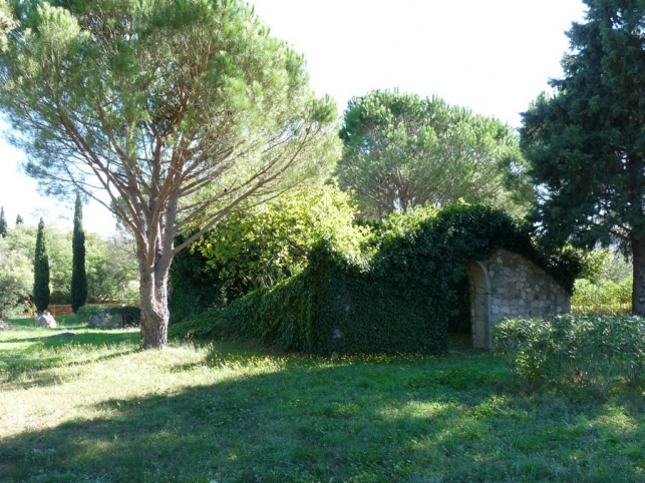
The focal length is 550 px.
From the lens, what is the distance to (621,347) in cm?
714

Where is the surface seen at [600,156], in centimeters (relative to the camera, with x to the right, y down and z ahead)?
(741, -226, 1466)

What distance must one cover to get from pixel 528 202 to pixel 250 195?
32.1 ft

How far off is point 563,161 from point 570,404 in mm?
9807

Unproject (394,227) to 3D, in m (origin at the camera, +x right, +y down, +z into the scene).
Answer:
(1.79, -0.34, 13.54)

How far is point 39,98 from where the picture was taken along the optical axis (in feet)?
33.3

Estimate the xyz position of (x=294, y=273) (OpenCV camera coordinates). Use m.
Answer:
(-0.76, 0.86, 14.79)

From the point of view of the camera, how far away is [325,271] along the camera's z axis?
12.2 metres

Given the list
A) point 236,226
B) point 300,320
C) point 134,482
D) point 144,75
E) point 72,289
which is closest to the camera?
point 134,482

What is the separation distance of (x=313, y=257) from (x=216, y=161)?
9.90ft

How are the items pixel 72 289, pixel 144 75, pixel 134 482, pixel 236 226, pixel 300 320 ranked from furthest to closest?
pixel 72 289
pixel 236 226
pixel 300 320
pixel 144 75
pixel 134 482

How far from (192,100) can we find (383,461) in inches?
333

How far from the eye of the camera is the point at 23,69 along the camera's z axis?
977 cm

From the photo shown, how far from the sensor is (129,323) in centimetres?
2582

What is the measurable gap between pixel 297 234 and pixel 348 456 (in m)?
11.8

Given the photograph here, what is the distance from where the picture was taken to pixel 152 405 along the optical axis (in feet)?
23.3

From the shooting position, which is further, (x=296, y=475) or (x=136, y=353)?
(x=136, y=353)

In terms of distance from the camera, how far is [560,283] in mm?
15227

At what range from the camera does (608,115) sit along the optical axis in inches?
580

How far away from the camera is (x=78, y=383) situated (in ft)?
29.2

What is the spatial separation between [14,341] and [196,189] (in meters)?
9.77

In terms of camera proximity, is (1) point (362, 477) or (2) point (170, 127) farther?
(2) point (170, 127)

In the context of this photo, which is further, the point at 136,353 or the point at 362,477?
the point at 136,353
